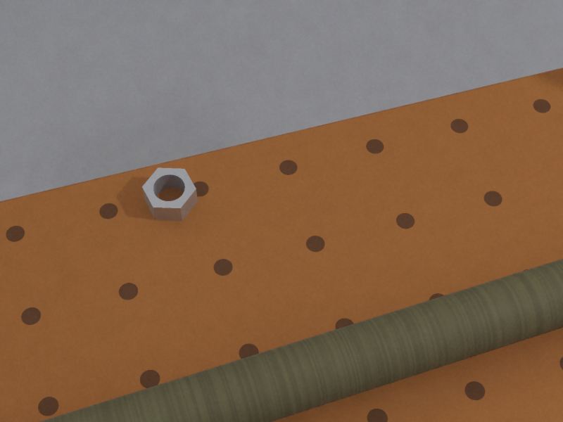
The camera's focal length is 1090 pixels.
(1) How much jaw opening does the nut require? Round it.
Solution: Roughly 0.02m.
